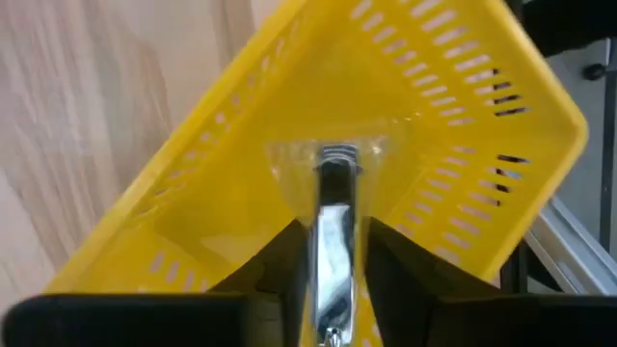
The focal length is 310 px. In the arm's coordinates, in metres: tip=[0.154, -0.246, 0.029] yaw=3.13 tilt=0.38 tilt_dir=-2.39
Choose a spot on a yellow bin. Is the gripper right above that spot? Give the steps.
Yellow bin: pixel (453, 126)
Going straight down, the gripper lands at: (309, 211)
Offset right in the image ≈ 0.068 m
Offset up in the image ≈ 0.039 m
Image right, in the arm's axes = (cos(yaw), sin(yaw)) = (cos(3.13), sin(3.13)) = (-1.000, 0.012)
Image up, in the arm's axes = (-sin(yaw), cos(yaw)) = (-0.012, -1.000)
Move = offset right · image right + offset up · image up = 0.068 · (-1.000, 0.012) + 0.039 · (-0.012, -1.000) = (-0.068, -0.038) m
Goal = tip + move = (0.154, -0.246) + (-0.068, -0.038) = (0.086, -0.284) m
Length of the move = √((-0.068)² + (-0.038)²) = 0.078 m
Lined up (within 0.02 m)? 0.078 ≥ 0.02, so no
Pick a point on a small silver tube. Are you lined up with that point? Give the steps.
Small silver tube: pixel (335, 217)
Going straight down, the gripper lands at: (309, 211)
Offset right in the image ≈ -0.008 m (measured parallel to the ground, though from here the point appears right of the landing spot)
Offset up in the image ≈ 0.009 m
Image right, in the arm's axes = (cos(yaw), sin(yaw)) = (cos(3.13), sin(3.13)) = (-1.000, 0.012)
Image up, in the arm's axes = (-sin(yaw), cos(yaw)) = (-0.012, -1.000)
Move = offset right · image right + offset up · image up = -0.008 · (-1.000, 0.012) + 0.009 · (-0.012, -1.000) = (0.008, -0.009) m
Goal = tip + move = (0.154, -0.246) + (0.008, -0.009) = (0.162, -0.255) m
Length of the move = √(0.008² + (-0.009)²) = 0.012 m
Lined up (within 0.02 m)? 0.012 < 0.02, so yes
